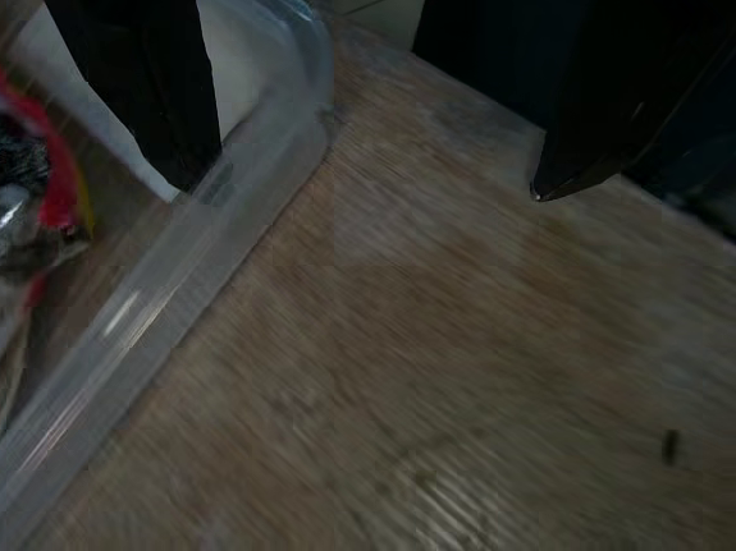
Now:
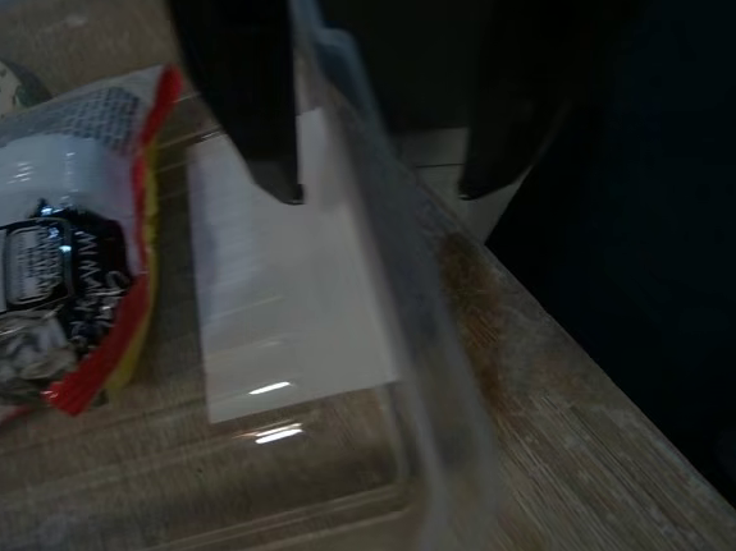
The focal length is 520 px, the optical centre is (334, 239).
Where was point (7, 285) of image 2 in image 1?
moved
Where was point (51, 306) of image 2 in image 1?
moved
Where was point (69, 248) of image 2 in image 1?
moved
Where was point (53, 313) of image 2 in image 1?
moved
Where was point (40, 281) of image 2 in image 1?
moved
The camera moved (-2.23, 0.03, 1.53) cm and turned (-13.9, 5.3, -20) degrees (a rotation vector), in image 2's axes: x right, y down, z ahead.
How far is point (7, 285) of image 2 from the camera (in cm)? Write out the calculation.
Match in image 1: it moved, so can't triangulate
Depth by eye ≈ 11.1 cm
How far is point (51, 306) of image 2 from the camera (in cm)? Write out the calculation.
Match in image 1: it moved, so can't triangulate
Depth by eye ≈ 11.1 cm
